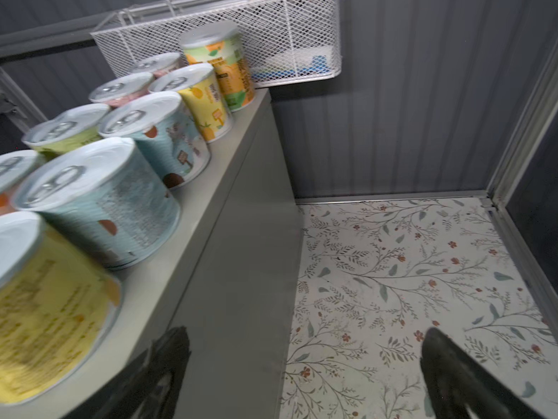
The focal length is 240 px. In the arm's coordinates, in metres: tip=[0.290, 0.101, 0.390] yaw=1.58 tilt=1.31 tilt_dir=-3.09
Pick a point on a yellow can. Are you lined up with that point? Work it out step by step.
Yellow can: at (48, 295)
Going straight down, the gripper lands: below the picture
Gap right in the picture ≈ -0.121 m
Gap up in the picture ≈ 0.022 m
Picture right, in the arm's axes = (cos(yaw), sin(yaw)) = (cos(1.58), sin(1.58)) = (-0.009, 1.000)
Picture up, in the arm's axes = (-sin(yaw), cos(yaw)) = (-1.000, -0.009)
Move = gap right * picture right + gap up * picture up = -0.121 * (-0.009, 1.000) + 0.022 * (-1.000, -0.009) = (-0.021, -0.121) m
Goal = tip + move = (0.290, 0.101) + (-0.021, -0.121) = (0.269, -0.020) m
Length of the move = sqrt((-0.021)^2 + (-0.121)^2) = 0.123 m
Lined up (within 0.02 m)? 0.123 >= 0.02, so no
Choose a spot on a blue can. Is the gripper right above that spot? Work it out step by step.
Blue can: at (154, 120)
Going straight down, the gripper lands: below the picture
Gap right in the picture ≈ -0.118 m
Gap up in the picture ≈ 0.156 m
Picture right, in the arm's axes = (cos(yaw), sin(yaw)) = (cos(1.58), sin(1.58)) = (-0.009, 1.000)
Picture up, in the arm's axes = (-sin(yaw), cos(yaw)) = (-1.000, -0.009)
Move = gap right * picture right + gap up * picture up = -0.118 * (-0.009, 1.000) + 0.156 * (-1.000, -0.009) = (-0.155, -0.119) m
Goal = tip + move = (0.290, 0.101) + (-0.155, -0.119) = (0.135, -0.018) m
Length of the move = sqrt((-0.155)^2 + (-0.119)^2) = 0.195 m
Lined up (within 0.02 m)? 0.195 >= 0.02, so no
